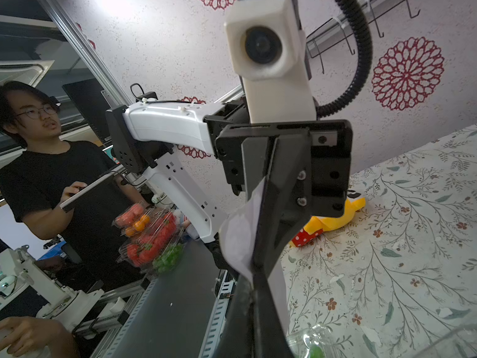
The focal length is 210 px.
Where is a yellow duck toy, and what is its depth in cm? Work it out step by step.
Location: (320, 224)
Endpoints: (293, 246), (362, 196)
Span in pixels = √((362 - 293)² + (246 - 196)²) = 85 px
Physical span ≈ 18.7 cm
Depth = focal length × physical span / span in pixels = 210 × 18.7 / 85 = 46.2 cm
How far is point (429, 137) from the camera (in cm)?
61.7
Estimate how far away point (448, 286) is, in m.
0.295
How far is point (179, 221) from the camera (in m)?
0.887
